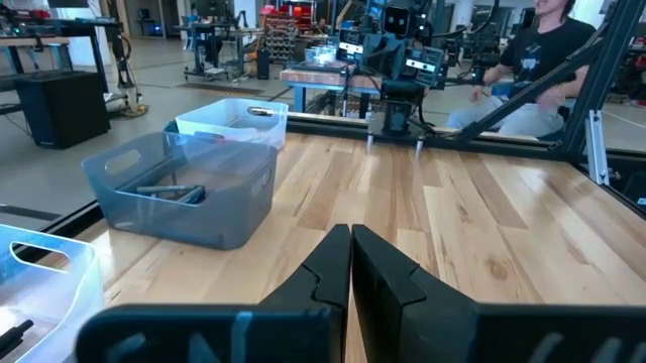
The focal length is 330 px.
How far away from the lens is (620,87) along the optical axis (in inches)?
157.59

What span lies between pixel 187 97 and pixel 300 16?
1888 millimetres

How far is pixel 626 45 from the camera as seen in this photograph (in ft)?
1.880

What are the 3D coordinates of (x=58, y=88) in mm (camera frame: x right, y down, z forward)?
(-2173, -781, 2631)

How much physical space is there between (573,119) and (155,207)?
29.67 inches

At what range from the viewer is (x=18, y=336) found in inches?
9.74

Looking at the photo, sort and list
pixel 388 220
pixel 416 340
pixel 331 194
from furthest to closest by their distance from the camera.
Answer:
pixel 331 194
pixel 388 220
pixel 416 340

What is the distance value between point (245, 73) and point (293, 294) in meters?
5.276

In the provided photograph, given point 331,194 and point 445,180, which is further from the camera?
point 445,180

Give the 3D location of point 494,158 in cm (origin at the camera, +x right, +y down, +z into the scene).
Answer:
(35.2, -5.3, 67.9)

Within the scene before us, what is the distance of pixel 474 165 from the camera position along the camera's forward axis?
0.638 m

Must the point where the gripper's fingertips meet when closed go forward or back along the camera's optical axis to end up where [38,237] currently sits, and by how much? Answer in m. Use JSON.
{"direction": "forward", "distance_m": 0.137}

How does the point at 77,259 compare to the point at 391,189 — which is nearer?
the point at 77,259

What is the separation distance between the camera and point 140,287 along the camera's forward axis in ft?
0.997

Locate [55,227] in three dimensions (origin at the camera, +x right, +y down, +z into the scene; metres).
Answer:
(-0.298, 0.048, 0.357)

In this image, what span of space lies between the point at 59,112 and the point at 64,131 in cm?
16.2

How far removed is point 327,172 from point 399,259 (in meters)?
0.493

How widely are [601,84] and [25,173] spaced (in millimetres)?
3155

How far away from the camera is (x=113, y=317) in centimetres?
3.6

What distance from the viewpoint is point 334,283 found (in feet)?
0.218

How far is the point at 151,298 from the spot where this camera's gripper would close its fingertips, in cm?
26.3

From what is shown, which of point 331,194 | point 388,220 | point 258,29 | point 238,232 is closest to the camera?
point 238,232

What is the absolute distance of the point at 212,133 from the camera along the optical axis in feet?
1.685

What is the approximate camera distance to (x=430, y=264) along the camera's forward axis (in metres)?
0.361

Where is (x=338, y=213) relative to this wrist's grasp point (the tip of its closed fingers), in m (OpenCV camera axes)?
(0.008, 0.021, 0.341)

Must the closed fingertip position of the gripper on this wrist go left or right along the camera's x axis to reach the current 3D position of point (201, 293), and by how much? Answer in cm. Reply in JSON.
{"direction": "left", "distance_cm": 12.5}

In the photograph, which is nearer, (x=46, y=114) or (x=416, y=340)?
(x=416, y=340)
